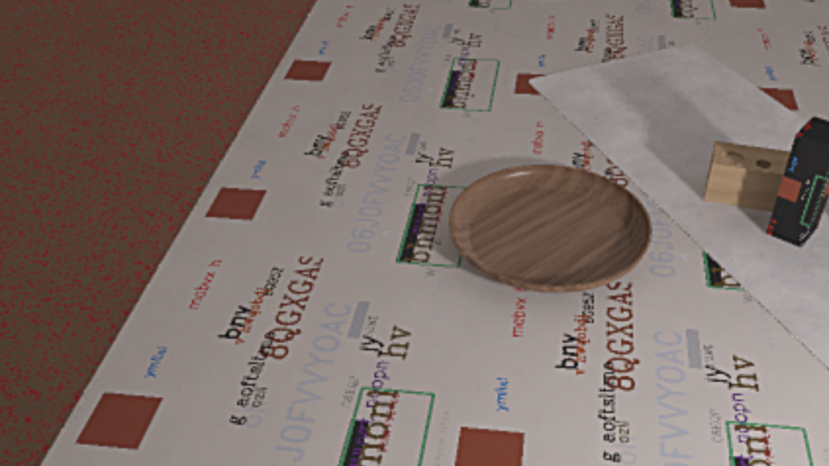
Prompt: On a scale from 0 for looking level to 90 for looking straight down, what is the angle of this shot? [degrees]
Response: 38

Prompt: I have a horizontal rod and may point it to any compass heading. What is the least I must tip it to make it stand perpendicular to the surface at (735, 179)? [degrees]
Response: 1

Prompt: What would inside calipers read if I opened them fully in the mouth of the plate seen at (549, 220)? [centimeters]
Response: 17.7

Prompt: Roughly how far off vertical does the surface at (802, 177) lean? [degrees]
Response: 0

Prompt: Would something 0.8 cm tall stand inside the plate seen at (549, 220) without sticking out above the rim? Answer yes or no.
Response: yes

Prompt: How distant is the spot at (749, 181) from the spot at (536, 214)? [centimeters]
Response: 19.9

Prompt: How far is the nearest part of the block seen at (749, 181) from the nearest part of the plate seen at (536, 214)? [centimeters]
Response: 7.1

